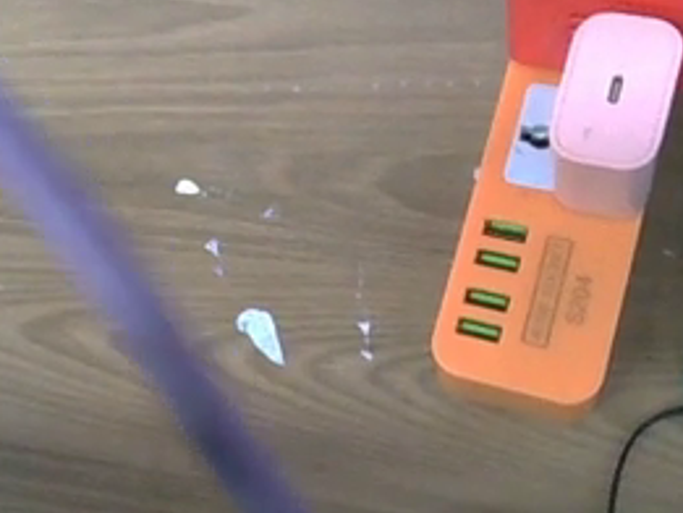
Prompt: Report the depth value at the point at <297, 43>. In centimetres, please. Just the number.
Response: 38.1

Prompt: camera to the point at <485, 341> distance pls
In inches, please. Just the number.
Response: 11.9

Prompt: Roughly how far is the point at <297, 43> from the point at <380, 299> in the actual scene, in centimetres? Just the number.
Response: 10.4

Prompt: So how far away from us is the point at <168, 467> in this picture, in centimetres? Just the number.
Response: 33.9

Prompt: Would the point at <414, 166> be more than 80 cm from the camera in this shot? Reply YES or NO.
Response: NO.

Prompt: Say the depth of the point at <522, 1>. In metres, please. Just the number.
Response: 0.295

